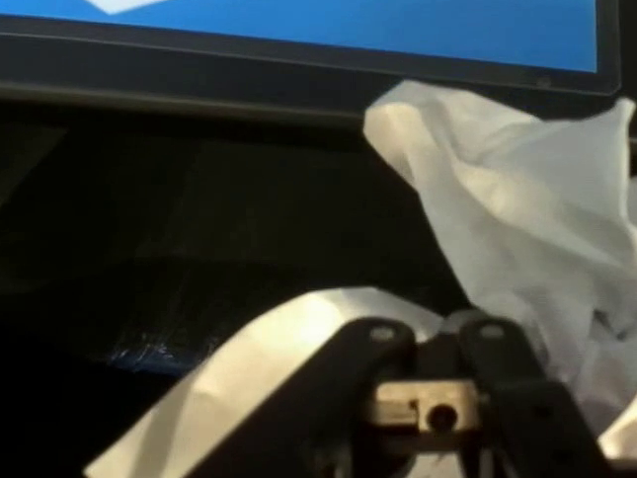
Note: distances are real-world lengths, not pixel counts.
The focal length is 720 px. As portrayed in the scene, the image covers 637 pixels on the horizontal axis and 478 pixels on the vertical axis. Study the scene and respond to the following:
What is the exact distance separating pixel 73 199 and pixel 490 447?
1.334 ft

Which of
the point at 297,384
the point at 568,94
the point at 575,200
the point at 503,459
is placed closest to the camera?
the point at 503,459

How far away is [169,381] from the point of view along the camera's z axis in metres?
0.593

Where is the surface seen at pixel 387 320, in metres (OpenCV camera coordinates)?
(0.012, 0.014, 0.125)

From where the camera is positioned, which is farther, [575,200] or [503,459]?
[575,200]

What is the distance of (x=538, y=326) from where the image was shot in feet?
0.446

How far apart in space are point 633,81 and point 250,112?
10.8cm

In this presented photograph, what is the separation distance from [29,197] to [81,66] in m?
0.229

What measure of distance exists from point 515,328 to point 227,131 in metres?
0.116

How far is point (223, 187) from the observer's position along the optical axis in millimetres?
601

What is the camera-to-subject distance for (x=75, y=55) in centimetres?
21.5

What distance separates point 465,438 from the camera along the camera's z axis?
11.4 centimetres

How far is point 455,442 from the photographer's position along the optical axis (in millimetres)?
117

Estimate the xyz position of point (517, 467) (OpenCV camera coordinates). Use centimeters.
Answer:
(2.4, 2.7, 8.5)

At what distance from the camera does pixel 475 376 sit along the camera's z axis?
111mm

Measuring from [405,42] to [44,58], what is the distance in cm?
10.1

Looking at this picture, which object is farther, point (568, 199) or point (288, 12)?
point (288, 12)

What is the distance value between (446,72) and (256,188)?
0.410 meters

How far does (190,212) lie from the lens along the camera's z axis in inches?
23.46

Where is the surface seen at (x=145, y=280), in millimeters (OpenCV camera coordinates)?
(-129, 31, 587)

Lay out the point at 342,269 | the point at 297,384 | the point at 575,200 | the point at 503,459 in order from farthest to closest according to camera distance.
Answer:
the point at 342,269, the point at 575,200, the point at 297,384, the point at 503,459

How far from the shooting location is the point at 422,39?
20.4cm

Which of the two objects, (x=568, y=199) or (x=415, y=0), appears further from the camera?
(x=415, y=0)
